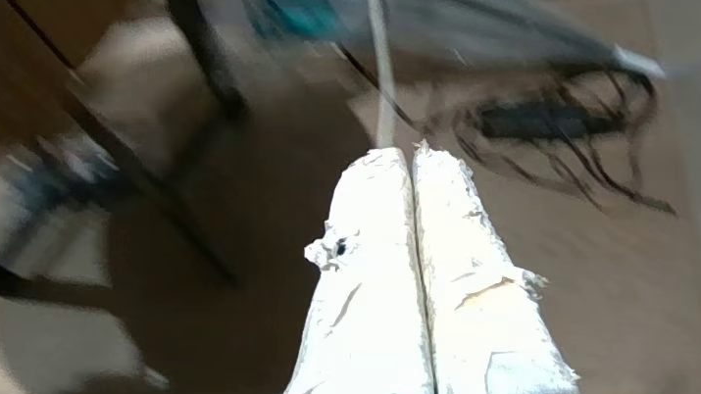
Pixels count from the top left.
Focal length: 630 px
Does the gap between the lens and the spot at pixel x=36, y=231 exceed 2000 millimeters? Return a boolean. False
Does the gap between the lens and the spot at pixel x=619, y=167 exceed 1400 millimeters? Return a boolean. False
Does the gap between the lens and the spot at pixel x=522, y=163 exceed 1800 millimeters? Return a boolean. False
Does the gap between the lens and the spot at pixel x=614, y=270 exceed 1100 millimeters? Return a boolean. False
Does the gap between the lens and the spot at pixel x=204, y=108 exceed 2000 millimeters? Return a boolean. False
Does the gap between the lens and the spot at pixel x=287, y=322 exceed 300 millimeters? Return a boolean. True
